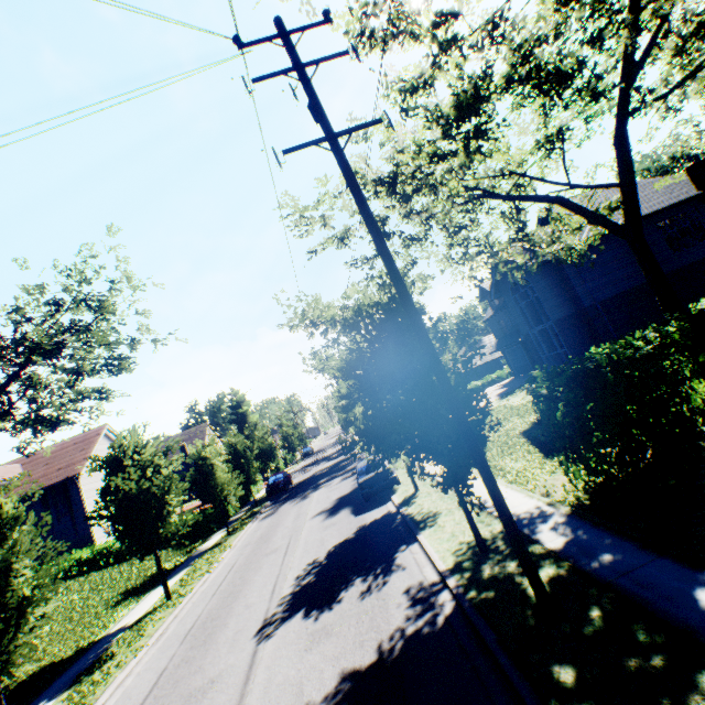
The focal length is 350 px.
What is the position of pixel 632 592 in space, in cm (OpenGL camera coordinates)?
(420, -359, -528)

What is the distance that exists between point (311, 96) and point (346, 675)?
1075cm

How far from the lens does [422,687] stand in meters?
5.29

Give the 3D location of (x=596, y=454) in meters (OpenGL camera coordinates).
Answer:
(5.39, -2.25, -7.79)

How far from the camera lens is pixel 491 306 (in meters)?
38.2

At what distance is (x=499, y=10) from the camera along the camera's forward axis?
7332mm

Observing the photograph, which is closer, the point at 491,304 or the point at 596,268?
the point at 596,268

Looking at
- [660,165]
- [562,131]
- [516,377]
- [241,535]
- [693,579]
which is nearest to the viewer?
[693,579]

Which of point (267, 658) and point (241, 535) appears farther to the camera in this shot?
point (241, 535)

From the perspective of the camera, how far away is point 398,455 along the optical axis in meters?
8.30

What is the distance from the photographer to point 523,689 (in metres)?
4.50

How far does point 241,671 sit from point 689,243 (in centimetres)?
4141

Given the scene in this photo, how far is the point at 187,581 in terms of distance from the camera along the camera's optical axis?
15656 millimetres

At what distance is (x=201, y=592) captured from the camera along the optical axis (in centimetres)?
1402

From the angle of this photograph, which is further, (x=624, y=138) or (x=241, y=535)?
(x=241, y=535)

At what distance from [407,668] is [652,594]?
390 centimetres

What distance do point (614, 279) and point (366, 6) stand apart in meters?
18.6

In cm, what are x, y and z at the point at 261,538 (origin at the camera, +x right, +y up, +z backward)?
(-479, -977, -1856)

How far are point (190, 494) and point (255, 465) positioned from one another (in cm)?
3112

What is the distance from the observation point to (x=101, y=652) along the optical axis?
38.5 feet

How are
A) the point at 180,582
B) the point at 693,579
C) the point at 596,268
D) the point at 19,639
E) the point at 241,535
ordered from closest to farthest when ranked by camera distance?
the point at 693,579, the point at 19,639, the point at 180,582, the point at 596,268, the point at 241,535

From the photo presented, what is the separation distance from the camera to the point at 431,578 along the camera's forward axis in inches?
319

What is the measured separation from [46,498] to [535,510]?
1495 inches
